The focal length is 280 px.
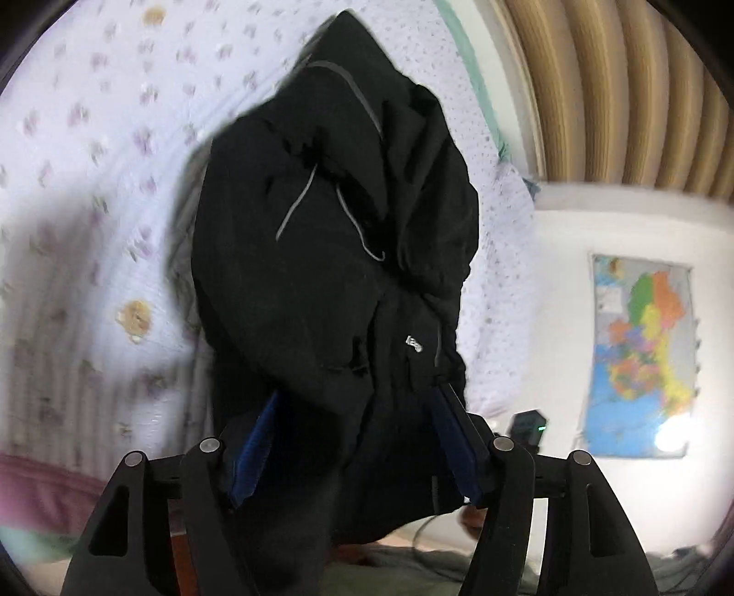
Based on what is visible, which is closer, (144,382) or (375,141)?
(144,382)

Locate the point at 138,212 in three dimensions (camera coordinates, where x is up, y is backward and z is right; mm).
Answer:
(61, -128, -139)

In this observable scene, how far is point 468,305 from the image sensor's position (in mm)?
751

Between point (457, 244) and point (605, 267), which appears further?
point (605, 267)

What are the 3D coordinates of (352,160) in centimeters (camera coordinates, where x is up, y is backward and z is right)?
(12.5, -21.3, -0.9)

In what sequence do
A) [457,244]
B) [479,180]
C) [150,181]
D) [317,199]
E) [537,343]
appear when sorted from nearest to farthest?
[150,181]
[317,199]
[457,244]
[479,180]
[537,343]

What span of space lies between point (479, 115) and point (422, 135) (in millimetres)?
734

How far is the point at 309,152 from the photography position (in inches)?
7.74

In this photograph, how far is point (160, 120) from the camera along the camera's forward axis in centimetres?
12.5

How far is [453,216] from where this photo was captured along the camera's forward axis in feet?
1.050

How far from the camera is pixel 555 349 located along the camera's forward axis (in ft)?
3.415

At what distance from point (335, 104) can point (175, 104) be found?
12.8cm

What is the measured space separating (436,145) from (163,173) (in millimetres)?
290

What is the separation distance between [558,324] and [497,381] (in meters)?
0.488

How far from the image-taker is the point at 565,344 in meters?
1.023

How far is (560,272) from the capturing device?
1.100 metres

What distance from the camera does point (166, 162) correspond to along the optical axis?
13.7cm

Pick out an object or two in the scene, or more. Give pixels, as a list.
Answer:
- lilac flowered quilt (92, 184)
- wall map (642, 358)
- black hooded jacket (330, 229)
